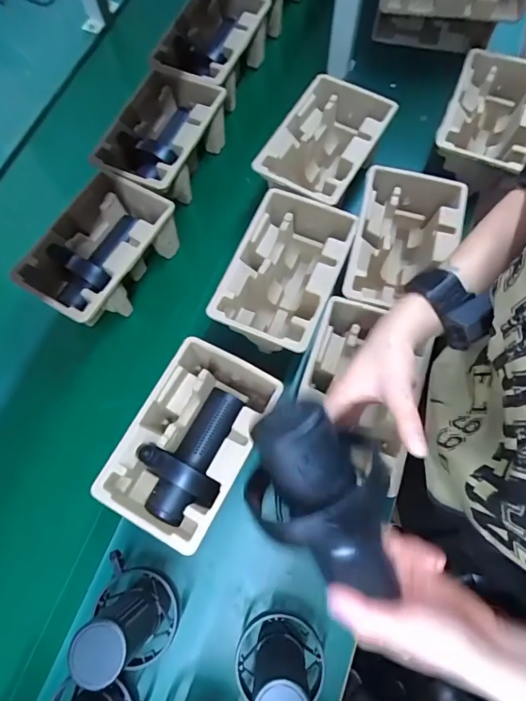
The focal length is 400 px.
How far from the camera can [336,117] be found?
26.27 inches

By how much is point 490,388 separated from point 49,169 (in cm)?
135.5

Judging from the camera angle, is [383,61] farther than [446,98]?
Yes

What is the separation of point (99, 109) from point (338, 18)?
67.5 centimetres

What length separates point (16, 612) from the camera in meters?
0.768

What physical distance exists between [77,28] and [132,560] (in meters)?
1.034

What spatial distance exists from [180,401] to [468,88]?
2.244 feet

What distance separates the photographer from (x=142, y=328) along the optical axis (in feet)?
2.436

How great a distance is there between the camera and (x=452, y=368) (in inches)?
16.30

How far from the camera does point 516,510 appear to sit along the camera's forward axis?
0.779ft

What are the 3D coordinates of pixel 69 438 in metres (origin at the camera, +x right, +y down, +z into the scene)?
(-0.417, 0.189, 0.872)

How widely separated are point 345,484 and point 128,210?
0.576 meters

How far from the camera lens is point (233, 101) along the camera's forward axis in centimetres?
74.4

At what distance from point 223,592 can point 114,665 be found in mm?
207

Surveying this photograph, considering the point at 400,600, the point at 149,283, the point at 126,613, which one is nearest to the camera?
the point at 400,600

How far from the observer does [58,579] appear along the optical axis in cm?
82.2

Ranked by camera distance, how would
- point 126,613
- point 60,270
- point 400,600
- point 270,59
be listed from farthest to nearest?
point 270,59 → point 60,270 → point 126,613 → point 400,600

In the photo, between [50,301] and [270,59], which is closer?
[50,301]

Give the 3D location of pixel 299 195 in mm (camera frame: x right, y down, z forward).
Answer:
(54, -228, 596)

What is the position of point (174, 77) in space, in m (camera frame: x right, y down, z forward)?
(-0.150, -0.459, 0.679)

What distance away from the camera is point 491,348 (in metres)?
0.291

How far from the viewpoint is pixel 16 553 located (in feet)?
2.641

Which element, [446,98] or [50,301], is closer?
[50,301]
